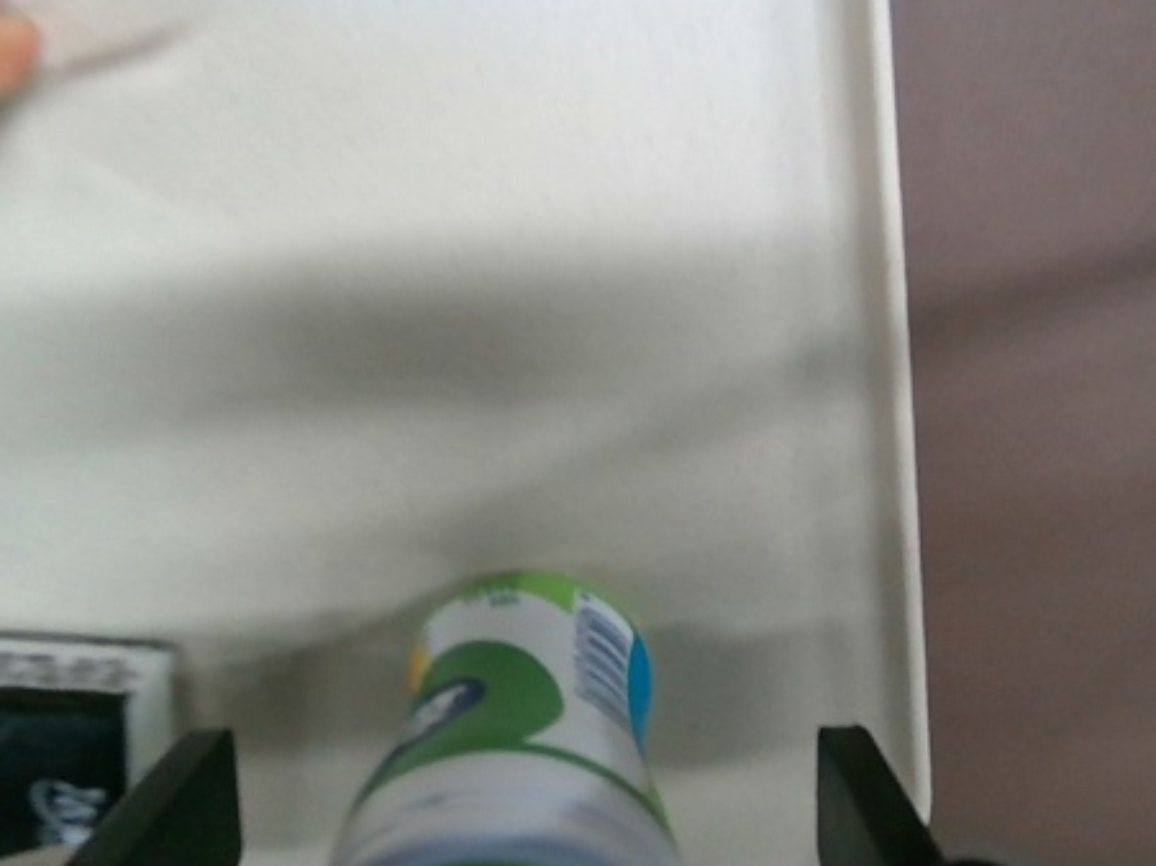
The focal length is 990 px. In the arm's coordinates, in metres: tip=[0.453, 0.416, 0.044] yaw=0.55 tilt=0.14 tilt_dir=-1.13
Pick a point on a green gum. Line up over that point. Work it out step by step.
Green gum: pixel (513, 810)
Where the gripper would land: (536, 737)
Gap right in the image ~ -0.001 m
Gap up in the image ~ 0.006 m (as if seen from straight overhead; perspective puts the point's pixel below the landing spot)
Image right, in the arm's axes = (cos(yaw), sin(yaw)) = (cos(0.55), sin(0.55)) = (0.853, 0.523)
Image up, in the arm's axes = (-sin(yaw), cos(yaw)) = (-0.523, 0.853)
Move = gap right * image right + gap up * image up = -0.001 * (0.853, 0.523) + 0.006 * (-0.523, 0.853) = (-0.004, 0.005) m
Target = tip + move = (0.453, 0.416) + (-0.004, 0.005) = (0.449, 0.421) m
Distance to move = sqrt((-0.004)**2 + 0.005**2) = 0.006 m
Lined up to begin with (within 0.02 m)? 0.006 < 0.02, so yes
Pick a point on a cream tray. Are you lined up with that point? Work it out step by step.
Cream tray: pixel (539, 167)
Where the gripper would land: (536, 737)
Gap right in the image ~ -0.001 m
Gap up in the image ~ 0.085 m
Image right, in the arm's axes = (cos(yaw), sin(yaw)) = (cos(0.55), sin(0.55)) = (0.853, 0.523)
Image up, in the arm's axes = (-sin(yaw), cos(yaw)) = (-0.523, 0.853)
Move = gap right * image right + gap up * image up = -0.001 * (0.853, 0.523) + 0.085 * (-0.523, 0.853) = (-0.045, 0.072) m
Target = tip + move = (0.453, 0.416) + (-0.045, 0.072) = (0.408, 0.488) m
Distance to move = sqrt((-0.045)**2 + 0.072**2) = 0.085 m
Lined up (within 0.02 m)? 0.085 >= 0.02, so no
